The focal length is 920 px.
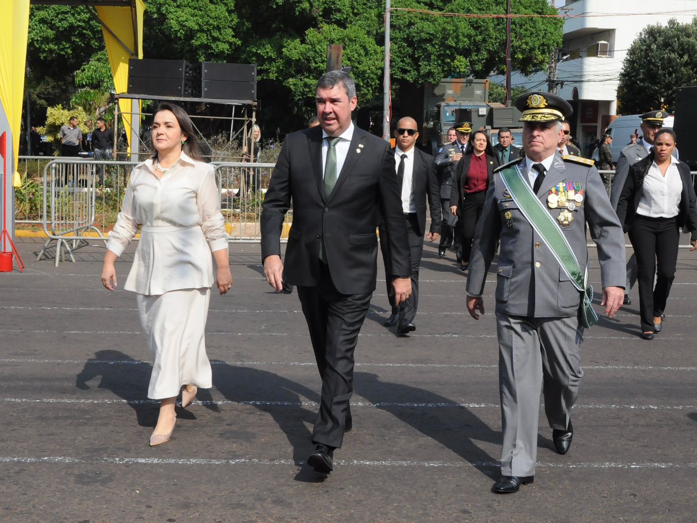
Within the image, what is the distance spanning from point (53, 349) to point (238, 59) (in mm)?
28244

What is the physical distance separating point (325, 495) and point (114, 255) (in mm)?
1998

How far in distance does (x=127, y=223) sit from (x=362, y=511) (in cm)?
227

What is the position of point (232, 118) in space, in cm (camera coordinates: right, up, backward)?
(-244, 301, -1940)

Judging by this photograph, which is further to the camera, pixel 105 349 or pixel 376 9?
pixel 376 9

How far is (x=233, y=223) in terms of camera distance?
13.6m

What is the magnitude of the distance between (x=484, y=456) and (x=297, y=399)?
1528 millimetres

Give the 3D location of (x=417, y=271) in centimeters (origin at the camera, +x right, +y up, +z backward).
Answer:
(63, -9, -851)

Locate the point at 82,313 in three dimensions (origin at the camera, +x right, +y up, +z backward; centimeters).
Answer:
(-254, -50, -879)

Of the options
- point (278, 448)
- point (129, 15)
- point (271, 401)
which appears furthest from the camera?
point (129, 15)

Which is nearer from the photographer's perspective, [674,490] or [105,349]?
[674,490]

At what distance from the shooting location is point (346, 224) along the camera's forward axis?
4824mm

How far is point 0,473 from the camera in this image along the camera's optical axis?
4.60m

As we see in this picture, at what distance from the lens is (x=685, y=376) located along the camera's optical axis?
6.88 meters

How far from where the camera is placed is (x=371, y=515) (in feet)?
13.7

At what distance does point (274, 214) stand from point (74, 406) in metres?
1.98

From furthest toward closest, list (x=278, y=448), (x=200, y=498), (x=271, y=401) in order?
(x=271, y=401) > (x=278, y=448) > (x=200, y=498)

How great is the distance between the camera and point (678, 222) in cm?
833

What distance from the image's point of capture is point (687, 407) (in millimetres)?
6057

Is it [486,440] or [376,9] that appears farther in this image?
[376,9]

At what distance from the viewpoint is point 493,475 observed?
476 cm

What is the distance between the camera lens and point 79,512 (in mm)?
4121

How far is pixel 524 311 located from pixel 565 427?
2.78 feet
